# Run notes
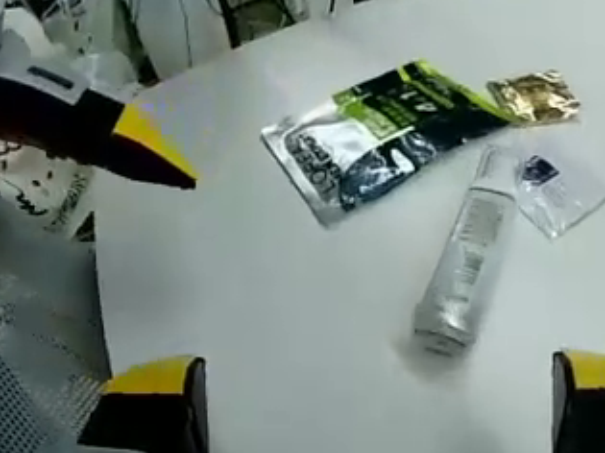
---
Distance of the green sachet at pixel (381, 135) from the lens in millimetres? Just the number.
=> 279
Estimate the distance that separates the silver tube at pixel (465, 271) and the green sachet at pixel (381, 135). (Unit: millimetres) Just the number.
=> 141
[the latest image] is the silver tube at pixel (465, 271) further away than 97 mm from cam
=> Yes.
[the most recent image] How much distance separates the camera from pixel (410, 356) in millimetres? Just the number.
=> 181
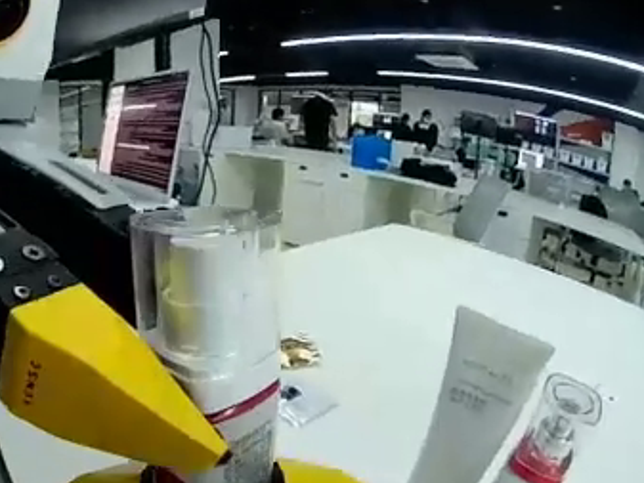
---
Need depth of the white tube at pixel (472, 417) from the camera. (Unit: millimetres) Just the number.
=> 207
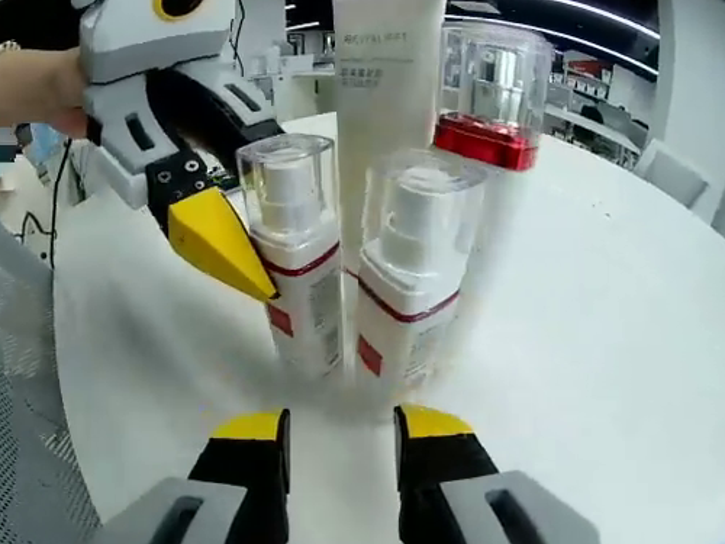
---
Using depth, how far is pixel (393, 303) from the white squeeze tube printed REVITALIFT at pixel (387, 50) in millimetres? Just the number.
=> 103
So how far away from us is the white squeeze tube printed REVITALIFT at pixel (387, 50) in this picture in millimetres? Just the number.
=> 103
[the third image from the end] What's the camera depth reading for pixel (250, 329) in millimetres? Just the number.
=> 212
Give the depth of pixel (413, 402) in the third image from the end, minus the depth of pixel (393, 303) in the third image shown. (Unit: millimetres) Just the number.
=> 75
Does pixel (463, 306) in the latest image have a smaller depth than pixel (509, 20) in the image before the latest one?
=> Yes.
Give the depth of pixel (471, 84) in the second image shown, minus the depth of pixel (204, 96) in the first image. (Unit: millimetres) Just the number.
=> 5177
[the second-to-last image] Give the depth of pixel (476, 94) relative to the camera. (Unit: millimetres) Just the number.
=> 5568
